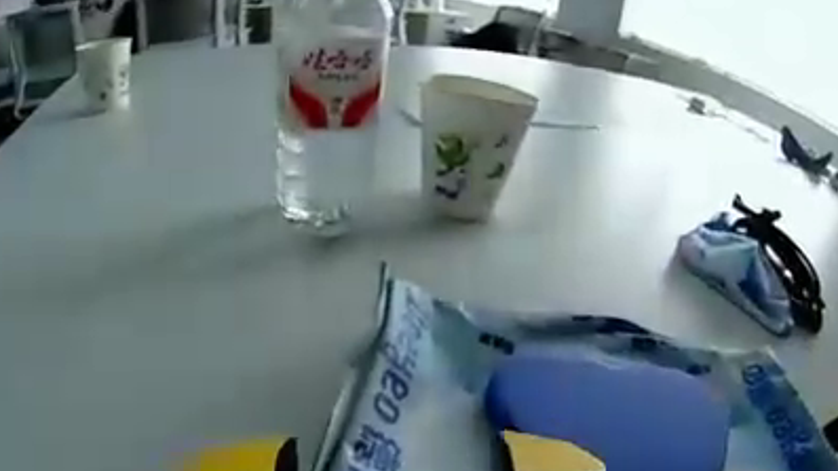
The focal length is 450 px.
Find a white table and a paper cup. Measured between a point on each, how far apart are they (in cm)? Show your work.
White table: at (83, 300), depth ≈ 18.2 cm
Paper cup: at (473, 144), depth ≈ 24.8 cm
Difference across the image ≈ 21.5 cm
Depth difference = 24.8 − 18.2 = 6.6 cm
Straight-line distance = √(difference across the image² + depth difference²) = √(21.5² + 6.6²) = 22.5 cm
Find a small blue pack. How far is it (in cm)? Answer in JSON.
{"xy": [748, 262], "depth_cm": 22.3}
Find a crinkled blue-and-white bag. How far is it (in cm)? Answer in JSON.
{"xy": [425, 438], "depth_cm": 13.5}
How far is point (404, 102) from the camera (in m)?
0.51
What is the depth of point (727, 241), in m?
0.24
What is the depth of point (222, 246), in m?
0.23
